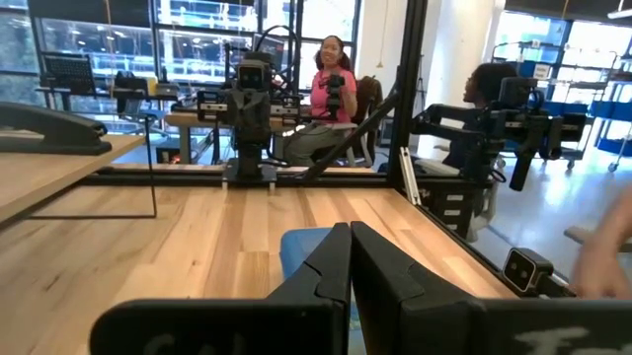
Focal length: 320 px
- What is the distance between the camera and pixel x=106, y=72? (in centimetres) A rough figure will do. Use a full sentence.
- From the lens, pixel x=106, y=72 is about 360 cm away.
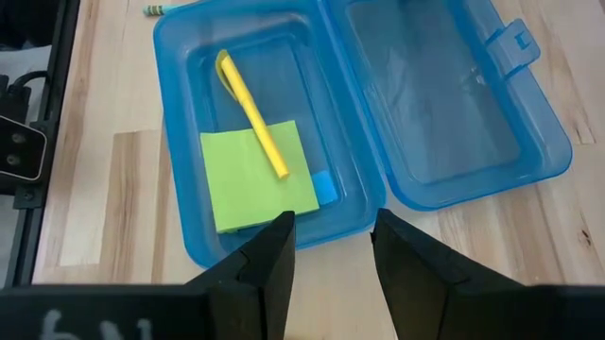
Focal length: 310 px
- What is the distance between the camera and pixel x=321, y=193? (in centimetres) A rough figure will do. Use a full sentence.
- From the lens, pixel x=321, y=193 is about 24 cm away.
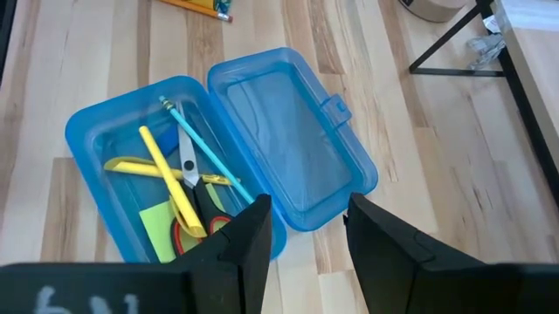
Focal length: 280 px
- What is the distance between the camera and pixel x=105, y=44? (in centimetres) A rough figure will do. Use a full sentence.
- From the lens, pixel x=105, y=44 is about 34 cm away.
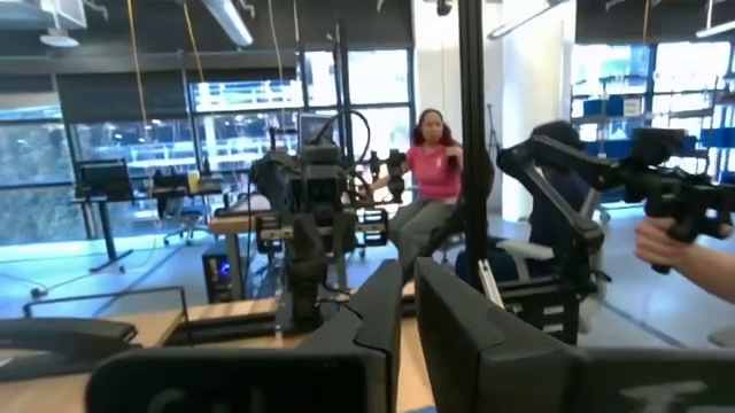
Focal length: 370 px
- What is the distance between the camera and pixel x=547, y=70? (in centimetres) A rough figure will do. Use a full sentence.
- From the lens, pixel x=547, y=70 is about 383 cm away.
